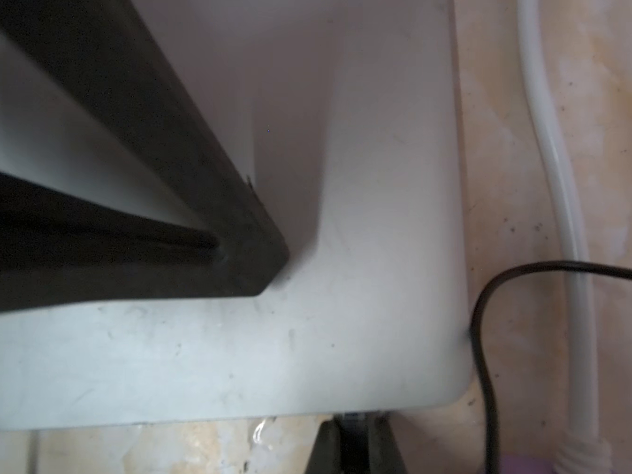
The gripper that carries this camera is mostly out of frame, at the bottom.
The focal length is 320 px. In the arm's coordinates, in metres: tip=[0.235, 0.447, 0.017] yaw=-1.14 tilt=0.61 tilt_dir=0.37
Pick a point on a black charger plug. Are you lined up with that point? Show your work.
Black charger plug: pixel (354, 451)
Spot straight below the gripper: (352, 448)
Offset right in the image: about 0.001 m
Offset up in the image: about 0.000 m
Image right, in the arm's axes = (cos(yaw), sin(yaw)) = (cos(-1.14), sin(-1.14)) = (0.418, -0.909)
Image up, in the arm's axes = (-sin(yaw), cos(yaw)) = (0.909, 0.418)
Move = offset right * image right + offset up * image up = 0.001 * (0.418, -0.909) + 0.000 * (0.909, 0.418) = (0.000, -0.001) m
Target = tip + move = (0.235, 0.447) + (0.000, -0.001) = (0.235, 0.446) m
Distance to move = sqrt(0.000^2 + (-0.001)^2) = 0.001 m
Lined up (within 0.02 m)? 0.001 < 0.02, so yes
